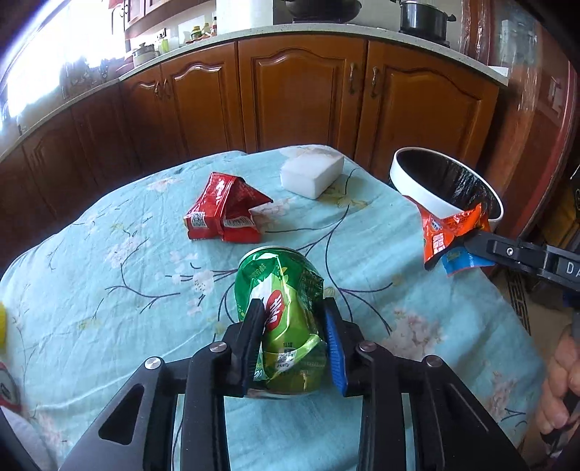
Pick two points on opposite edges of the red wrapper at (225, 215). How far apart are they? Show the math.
Physical size: about 6.1 cm
Endpoints: (219, 237), (238, 176)
Size in the image = sqrt((238 - 219)^2 + (237 - 176)^2) = 64 px
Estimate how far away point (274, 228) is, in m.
0.219
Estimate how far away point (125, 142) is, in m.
0.988
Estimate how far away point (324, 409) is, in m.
0.112
